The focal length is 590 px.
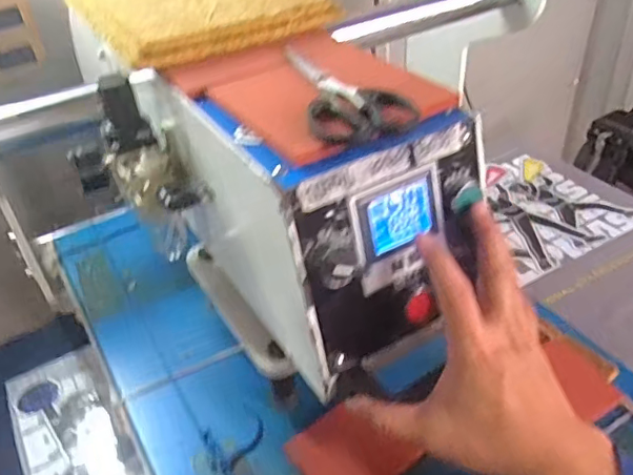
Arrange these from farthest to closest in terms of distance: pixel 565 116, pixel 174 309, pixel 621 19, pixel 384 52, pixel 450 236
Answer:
pixel 565 116
pixel 621 19
pixel 384 52
pixel 174 309
pixel 450 236

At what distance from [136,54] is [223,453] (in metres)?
0.33

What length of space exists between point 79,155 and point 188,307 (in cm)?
20.5

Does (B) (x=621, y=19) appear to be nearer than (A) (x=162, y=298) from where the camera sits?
No

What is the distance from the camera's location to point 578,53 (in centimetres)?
171.4

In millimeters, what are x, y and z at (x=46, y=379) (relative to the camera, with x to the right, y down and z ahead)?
(-332, 175, 720)

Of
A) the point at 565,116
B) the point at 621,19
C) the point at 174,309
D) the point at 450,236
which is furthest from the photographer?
the point at 565,116

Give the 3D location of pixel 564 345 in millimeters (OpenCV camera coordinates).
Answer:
(227, 99, 537)

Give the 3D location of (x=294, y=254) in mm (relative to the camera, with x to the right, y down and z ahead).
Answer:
(-13, 11, 355)

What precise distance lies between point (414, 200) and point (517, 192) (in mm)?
653

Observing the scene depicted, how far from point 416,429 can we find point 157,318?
35.0 centimetres

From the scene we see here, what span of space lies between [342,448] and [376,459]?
0.096 ft

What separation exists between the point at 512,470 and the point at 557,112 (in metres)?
1.70

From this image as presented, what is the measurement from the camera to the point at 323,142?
0.36m

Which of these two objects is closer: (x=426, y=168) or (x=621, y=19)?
(x=426, y=168)

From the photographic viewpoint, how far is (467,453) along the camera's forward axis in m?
0.35

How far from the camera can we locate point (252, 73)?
18.11 inches

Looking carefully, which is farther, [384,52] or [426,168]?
[384,52]

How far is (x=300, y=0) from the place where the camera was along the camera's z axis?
0.52 metres

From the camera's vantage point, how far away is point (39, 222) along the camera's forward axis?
36.69 inches

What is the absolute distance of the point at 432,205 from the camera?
40.0 cm

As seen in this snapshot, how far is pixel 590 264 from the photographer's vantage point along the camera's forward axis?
0.84 m

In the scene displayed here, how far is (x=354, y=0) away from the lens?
1131 mm
